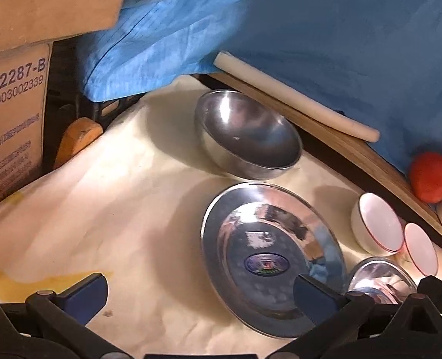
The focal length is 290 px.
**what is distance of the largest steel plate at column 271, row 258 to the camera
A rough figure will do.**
about 27 centimetres

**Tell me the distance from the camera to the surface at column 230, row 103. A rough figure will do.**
about 33 centimetres

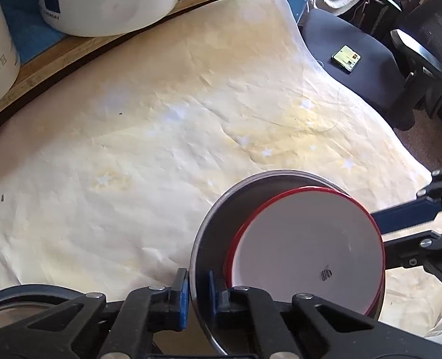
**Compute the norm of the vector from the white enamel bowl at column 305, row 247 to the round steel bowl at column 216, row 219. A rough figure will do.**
about 5 centimetres

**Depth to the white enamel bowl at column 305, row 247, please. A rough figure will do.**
about 14 centimetres

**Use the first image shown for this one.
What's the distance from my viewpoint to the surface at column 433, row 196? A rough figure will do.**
about 32 centimetres

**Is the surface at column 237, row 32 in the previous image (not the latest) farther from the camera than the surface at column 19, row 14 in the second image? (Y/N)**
Y

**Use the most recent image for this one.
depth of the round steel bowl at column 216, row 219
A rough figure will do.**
about 15 centimetres

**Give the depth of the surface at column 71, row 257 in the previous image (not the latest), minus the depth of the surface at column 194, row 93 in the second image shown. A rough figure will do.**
-6 centimetres

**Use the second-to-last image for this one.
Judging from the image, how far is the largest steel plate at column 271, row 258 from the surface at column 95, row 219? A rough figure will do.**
about 16 centimetres

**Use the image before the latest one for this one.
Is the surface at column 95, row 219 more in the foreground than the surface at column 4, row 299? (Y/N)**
N

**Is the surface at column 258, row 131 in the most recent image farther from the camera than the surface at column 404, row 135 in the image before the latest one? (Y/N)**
N

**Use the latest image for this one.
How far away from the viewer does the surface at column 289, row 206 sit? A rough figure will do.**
about 14 centimetres

